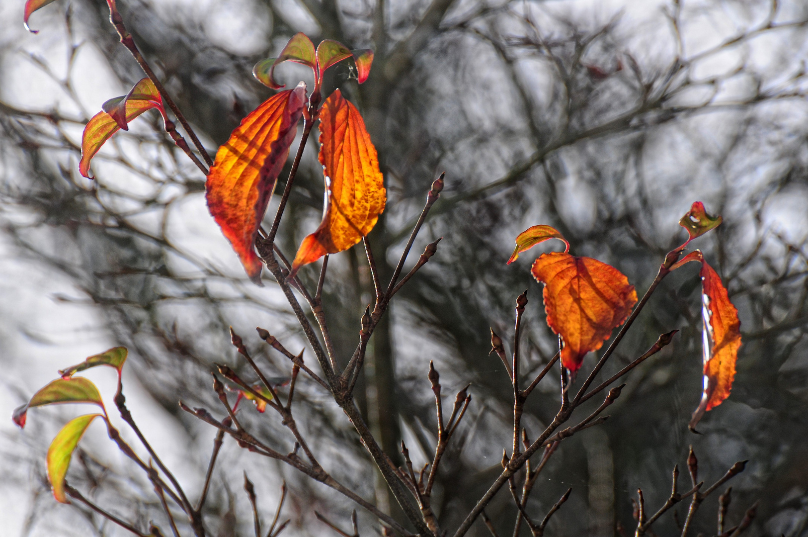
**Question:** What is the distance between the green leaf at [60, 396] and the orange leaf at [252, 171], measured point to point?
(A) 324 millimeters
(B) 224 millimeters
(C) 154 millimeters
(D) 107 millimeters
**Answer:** C

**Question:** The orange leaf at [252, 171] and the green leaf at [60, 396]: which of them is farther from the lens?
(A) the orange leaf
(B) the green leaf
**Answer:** B

